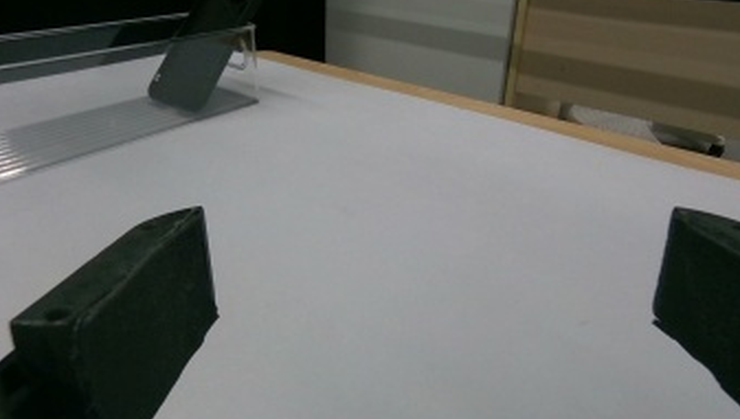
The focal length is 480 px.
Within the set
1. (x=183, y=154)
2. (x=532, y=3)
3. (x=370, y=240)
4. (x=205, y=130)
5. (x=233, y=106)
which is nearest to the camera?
(x=370, y=240)

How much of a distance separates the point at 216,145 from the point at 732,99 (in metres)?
1.328

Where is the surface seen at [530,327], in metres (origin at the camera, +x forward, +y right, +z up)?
(0.215, 0.073, -0.054)

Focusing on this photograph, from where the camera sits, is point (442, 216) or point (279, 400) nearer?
point (279, 400)

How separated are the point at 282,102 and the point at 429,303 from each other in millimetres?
316

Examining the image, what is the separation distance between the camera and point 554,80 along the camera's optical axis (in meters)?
1.429

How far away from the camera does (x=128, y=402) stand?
0.067 m

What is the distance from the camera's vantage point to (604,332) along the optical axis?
21.2 cm

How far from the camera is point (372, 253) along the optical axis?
263 millimetres

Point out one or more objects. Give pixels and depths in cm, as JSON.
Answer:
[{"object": "case", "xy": [205, 36], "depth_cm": 40.4}]

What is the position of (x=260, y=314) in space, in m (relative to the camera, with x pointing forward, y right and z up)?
(0.223, -0.050, -0.048)

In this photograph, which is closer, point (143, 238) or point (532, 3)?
point (143, 238)

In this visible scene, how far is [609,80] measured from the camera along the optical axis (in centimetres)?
133.3

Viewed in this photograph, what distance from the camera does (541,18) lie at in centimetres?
137.3

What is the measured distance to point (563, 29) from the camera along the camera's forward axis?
134.6cm

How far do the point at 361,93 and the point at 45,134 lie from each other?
0.925ft

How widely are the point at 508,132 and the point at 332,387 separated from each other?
297mm

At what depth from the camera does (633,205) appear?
1.008 ft
